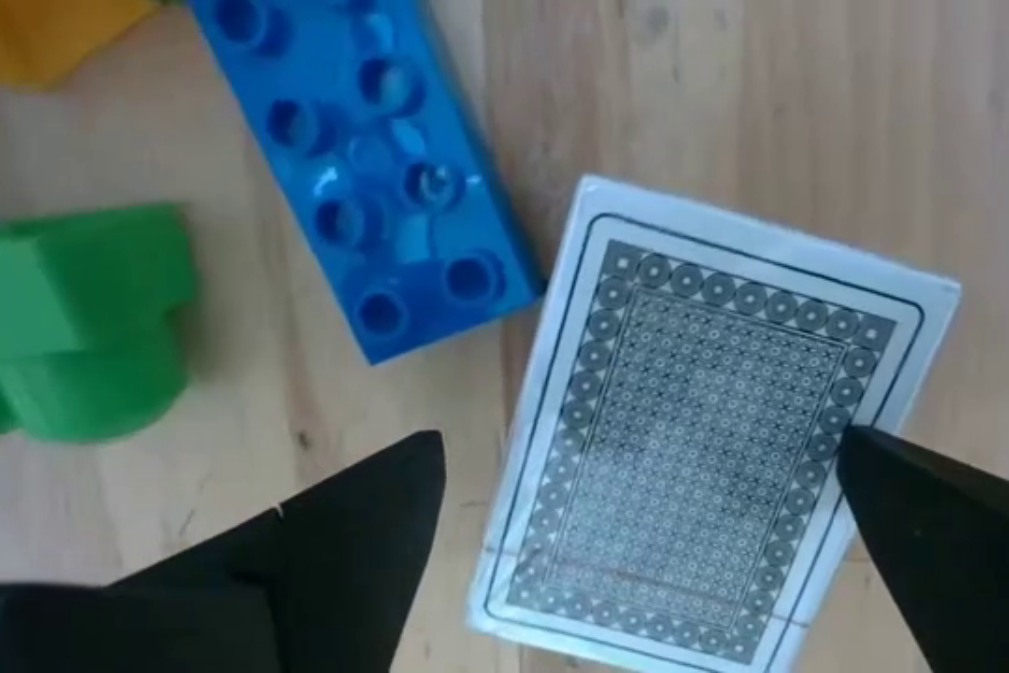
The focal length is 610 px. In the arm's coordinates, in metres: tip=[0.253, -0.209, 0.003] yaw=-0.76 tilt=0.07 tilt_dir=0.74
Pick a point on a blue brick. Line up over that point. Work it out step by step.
Blue brick: at (331, 64)
Where the gripper would land: (640, 448)
Gap right in the image: about -0.051 m
Gap up in the image: about 0.066 m
Image right, in the arm's axes = (cos(yaw), sin(yaw)) = (cos(-0.76), sin(-0.76)) = (0.725, -0.689)
Image up, in the arm's axes = (-sin(yaw), cos(yaw)) = (0.689, 0.725)
Move = gap right * image right + gap up * image up = -0.051 * (0.725, -0.689) + 0.066 * (0.689, 0.725) = (0.008, 0.083) m
Goal = tip + move = (0.253, -0.209) + (0.008, 0.083) = (0.261, -0.126) m
Distance to move = sqrt(0.008^2 + 0.083^2) = 0.083 m
Lined up to begin with (within 0.02 m)? 0.083 >= 0.02, so no
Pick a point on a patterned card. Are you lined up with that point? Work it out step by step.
Patterned card: at (738, 337)
Where the gripper would land: (640, 448)
Gap right in the image: about 0.015 m
Gap up in the image: about 0.022 m
Image right, in the arm's axes = (cos(yaw), sin(yaw)) = (cos(-0.76), sin(-0.76)) = (0.725, -0.689)
Image up, in the arm's axes = (-sin(yaw), cos(yaw)) = (0.689, 0.725)
Move = gap right * image right + gap up * image up = 0.015 * (0.725, -0.689) + 0.022 * (0.689, 0.725) = (0.026, 0.006) m
Goal = tip + move = (0.253, -0.209) + (0.026, 0.006) = (0.279, -0.203) m
Distance to move = sqrt(0.026^2 + 0.006^2) = 0.027 m
Lined up (within 0.02 m)? 0.027 >= 0.02, so no
